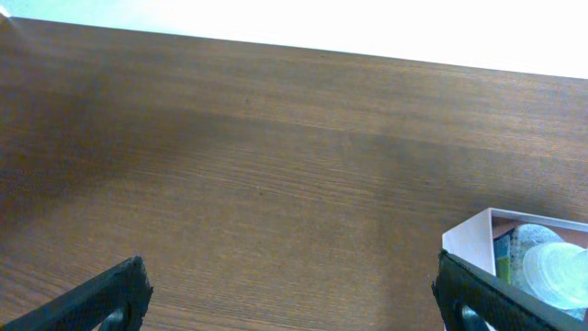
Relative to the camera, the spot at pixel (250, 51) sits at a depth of 18.9in.
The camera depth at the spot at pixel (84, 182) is 14.9in.
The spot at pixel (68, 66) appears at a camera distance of 18.7in.
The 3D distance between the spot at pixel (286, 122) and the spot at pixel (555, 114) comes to 14.8in.
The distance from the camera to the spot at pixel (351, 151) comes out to 15.4in.
